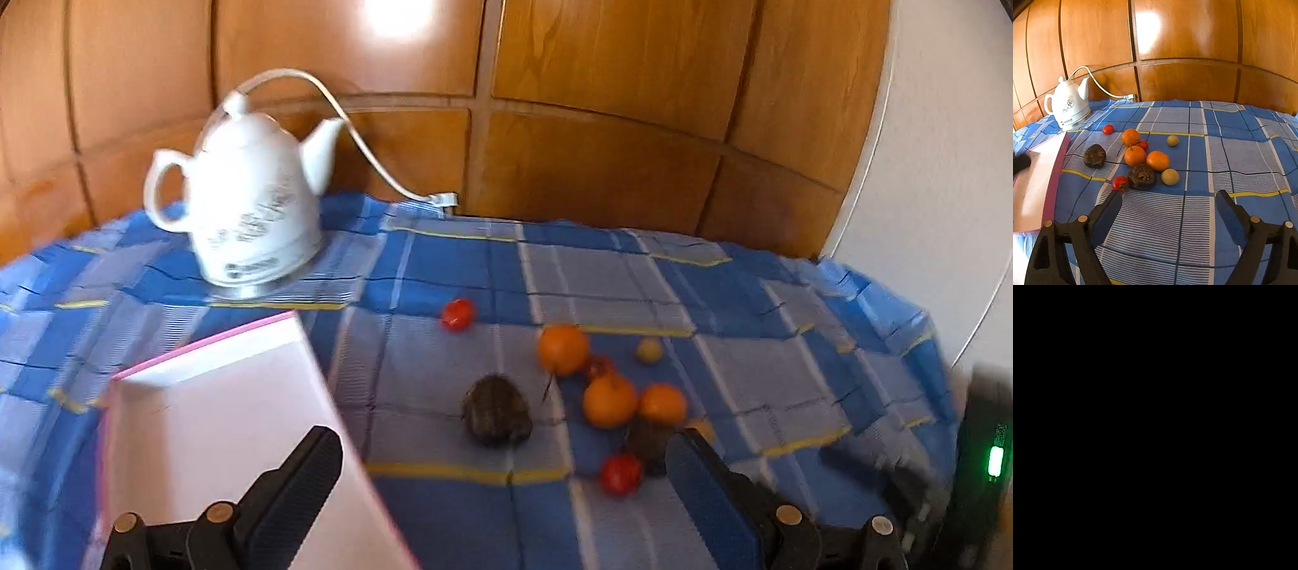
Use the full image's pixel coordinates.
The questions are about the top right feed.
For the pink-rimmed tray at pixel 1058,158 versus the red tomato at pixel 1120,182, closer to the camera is the red tomato.
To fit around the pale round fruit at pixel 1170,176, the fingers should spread three centimetres.
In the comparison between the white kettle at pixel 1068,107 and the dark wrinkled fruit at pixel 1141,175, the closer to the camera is the dark wrinkled fruit.
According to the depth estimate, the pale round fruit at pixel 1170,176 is twenty centimetres from the camera.
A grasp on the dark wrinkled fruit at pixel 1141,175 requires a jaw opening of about four centimetres.
